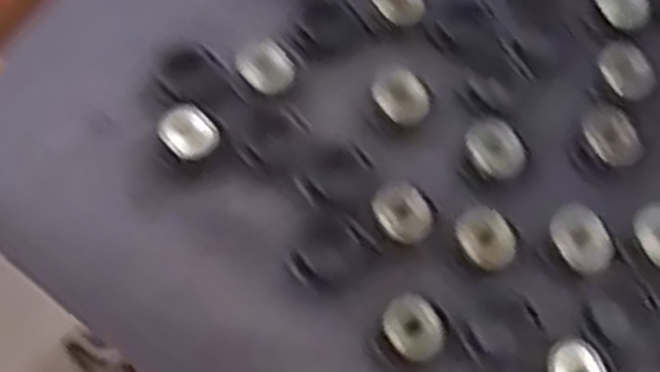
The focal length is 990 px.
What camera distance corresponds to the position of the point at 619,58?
0.443 m

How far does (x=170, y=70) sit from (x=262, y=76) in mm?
43

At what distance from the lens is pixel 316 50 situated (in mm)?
475

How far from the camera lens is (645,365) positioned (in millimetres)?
394

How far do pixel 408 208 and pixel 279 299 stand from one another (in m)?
0.067

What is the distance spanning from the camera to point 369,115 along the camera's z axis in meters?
0.454

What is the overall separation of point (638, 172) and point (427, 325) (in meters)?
0.119

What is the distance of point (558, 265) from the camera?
0.412m

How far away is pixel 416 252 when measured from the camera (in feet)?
1.379

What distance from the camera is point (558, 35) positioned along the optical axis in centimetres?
47.0

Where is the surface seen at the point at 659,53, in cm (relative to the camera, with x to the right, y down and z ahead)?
(15.2, -6.1, 45.8)

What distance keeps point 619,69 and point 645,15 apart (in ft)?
0.135

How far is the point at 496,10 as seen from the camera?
1.560 feet

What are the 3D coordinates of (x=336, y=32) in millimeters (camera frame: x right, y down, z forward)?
(3, -73, 474)

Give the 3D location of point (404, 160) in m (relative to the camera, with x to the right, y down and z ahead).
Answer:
(0.034, -0.012, 0.449)

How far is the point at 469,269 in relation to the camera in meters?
0.419

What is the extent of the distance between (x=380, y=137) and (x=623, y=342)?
0.457ft

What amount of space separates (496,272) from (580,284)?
0.114 feet
